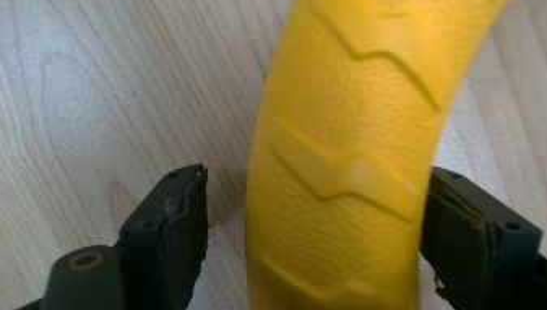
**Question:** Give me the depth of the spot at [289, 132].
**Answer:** The range from the camera to the spot at [289, 132] is 6.8 centimetres.

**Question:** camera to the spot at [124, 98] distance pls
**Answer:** The spot at [124, 98] lies at roughly 10.9 centimetres from the camera.

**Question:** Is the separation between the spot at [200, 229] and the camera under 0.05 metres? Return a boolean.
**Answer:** false

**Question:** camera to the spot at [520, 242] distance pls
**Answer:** The spot at [520, 242] has a depth from the camera of 6.3 centimetres.

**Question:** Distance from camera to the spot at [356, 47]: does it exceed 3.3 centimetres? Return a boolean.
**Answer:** true

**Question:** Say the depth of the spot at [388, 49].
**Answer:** The spot at [388, 49] has a depth from the camera of 6.4 centimetres.

